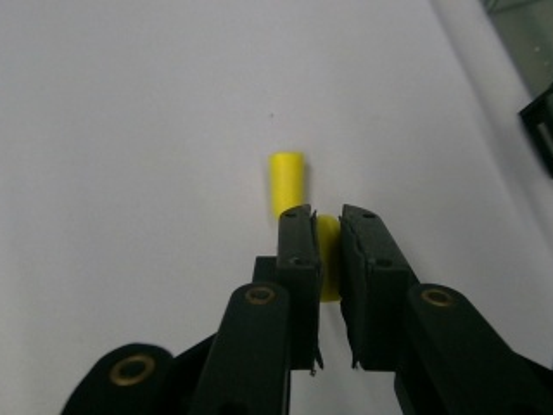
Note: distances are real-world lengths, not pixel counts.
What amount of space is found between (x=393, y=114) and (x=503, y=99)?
4.3 centimetres

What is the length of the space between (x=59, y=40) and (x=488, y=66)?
0.584 ft

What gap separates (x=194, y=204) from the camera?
0.14m

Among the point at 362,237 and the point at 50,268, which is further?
the point at 50,268

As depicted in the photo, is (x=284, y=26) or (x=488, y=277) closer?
(x=488, y=277)

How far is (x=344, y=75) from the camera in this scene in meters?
0.15

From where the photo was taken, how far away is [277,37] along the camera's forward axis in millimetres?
155

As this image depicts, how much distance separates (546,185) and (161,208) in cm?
14.1

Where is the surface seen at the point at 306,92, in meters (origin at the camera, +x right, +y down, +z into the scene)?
(0.012, -0.045, 0.148)

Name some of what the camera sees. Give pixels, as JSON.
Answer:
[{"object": "small yellow tube", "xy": [329, 260]}]

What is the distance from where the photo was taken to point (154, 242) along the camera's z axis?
139 millimetres

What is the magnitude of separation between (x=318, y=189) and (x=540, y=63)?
88 mm

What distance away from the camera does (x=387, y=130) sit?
0.463ft

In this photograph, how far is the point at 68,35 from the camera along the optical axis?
164 millimetres

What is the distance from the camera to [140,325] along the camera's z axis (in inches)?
5.22

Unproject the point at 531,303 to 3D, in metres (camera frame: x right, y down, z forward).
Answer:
(0.086, 0.032, 0.123)

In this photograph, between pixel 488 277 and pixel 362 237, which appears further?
pixel 488 277

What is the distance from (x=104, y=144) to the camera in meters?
0.15
